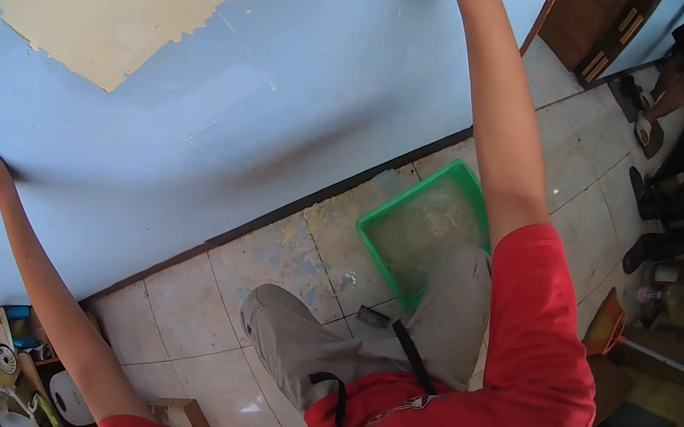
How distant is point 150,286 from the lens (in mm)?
950

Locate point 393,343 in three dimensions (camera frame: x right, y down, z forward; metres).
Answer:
(0.113, 0.286, 0.539)

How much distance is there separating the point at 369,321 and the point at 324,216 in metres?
0.378

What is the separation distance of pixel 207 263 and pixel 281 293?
1.537 ft

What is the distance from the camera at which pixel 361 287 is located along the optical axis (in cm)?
84.5

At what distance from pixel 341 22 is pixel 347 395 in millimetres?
617

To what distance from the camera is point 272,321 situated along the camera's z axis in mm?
548

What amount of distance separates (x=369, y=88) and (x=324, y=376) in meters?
0.556

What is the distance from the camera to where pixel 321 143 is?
522 millimetres

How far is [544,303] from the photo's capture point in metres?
0.167

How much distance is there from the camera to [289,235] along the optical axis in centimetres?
90.3

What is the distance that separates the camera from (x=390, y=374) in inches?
19.56

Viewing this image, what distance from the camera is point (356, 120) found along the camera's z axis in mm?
491

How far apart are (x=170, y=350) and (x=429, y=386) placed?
3.470 feet

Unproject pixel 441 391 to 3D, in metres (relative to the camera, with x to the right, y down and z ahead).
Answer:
(0.194, 0.349, 0.420)

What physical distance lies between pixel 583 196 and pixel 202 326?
163.5 cm

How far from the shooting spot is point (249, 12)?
19.1 centimetres

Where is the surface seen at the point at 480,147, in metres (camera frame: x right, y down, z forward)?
(0.142, -0.065, 0.245)
